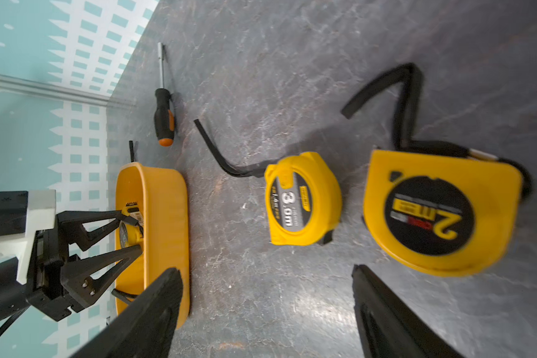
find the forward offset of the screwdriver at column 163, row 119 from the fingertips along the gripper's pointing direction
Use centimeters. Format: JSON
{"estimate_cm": 27.4}
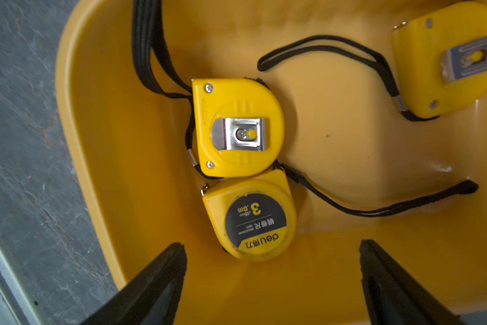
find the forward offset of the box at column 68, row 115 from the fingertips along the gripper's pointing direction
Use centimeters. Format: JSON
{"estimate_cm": 1.2}
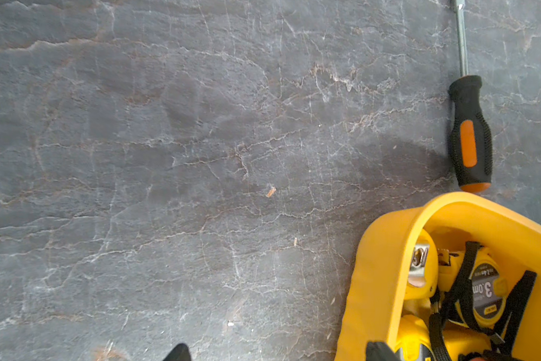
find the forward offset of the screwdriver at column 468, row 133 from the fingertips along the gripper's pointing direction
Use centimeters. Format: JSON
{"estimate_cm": 17.2}
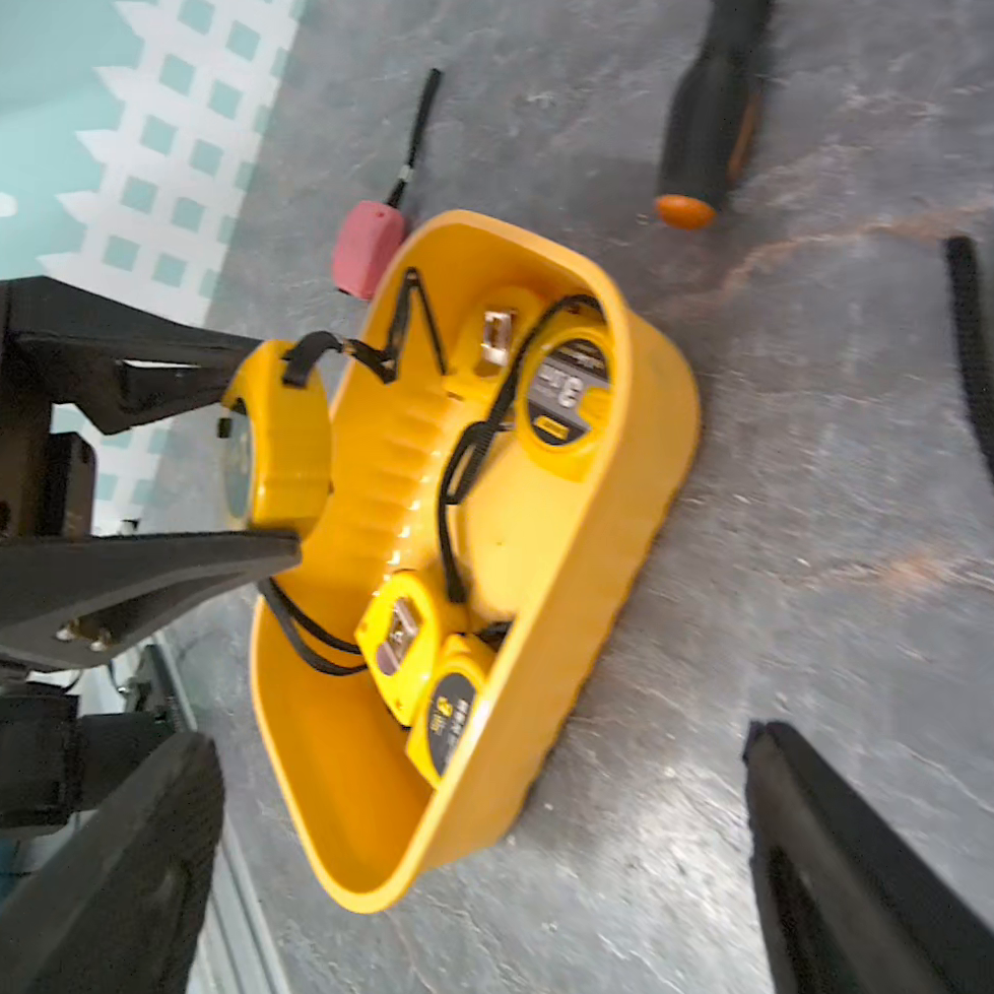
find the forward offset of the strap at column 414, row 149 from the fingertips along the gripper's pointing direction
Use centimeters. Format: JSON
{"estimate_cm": 41.4}
